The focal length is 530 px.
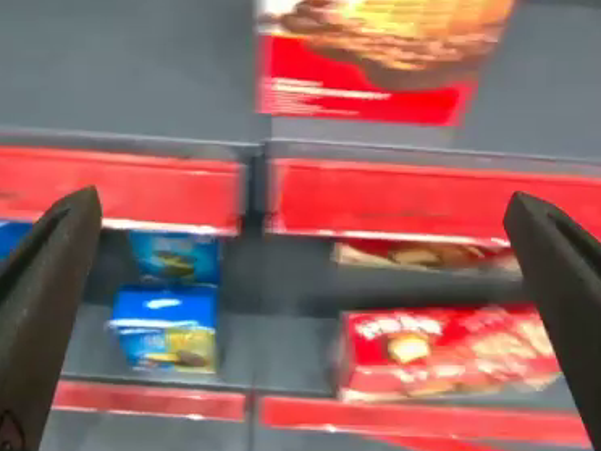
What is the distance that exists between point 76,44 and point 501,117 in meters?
0.215

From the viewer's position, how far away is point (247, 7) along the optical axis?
0.289 m

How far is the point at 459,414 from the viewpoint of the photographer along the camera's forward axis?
56.8cm

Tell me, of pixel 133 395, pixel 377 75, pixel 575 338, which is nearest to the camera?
pixel 575 338

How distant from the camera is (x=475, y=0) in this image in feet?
0.629

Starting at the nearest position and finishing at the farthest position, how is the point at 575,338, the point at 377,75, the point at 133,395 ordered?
the point at 575,338 → the point at 377,75 → the point at 133,395

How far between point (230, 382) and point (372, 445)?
0.394 metres

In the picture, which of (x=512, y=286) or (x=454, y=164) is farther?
(x=512, y=286)

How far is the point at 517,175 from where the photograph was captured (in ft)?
0.801

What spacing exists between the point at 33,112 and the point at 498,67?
0.758 ft

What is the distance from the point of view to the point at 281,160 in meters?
0.235

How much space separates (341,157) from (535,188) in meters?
0.090

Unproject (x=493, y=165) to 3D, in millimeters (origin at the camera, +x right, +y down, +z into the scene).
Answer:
(87, -27, 243)

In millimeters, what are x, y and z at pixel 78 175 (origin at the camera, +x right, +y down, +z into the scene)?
(-103, -23, 236)

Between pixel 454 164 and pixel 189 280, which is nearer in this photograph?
pixel 454 164

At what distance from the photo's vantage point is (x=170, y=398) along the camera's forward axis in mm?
551

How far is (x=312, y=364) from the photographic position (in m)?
0.578

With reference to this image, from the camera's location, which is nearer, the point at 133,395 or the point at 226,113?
the point at 226,113

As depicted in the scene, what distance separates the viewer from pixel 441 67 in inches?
8.62

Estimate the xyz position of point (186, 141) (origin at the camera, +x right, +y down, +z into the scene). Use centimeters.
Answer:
(-5.2, -3.8, 23.3)

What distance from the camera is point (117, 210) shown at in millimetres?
247

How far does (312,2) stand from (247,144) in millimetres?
68

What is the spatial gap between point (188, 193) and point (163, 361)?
338 mm
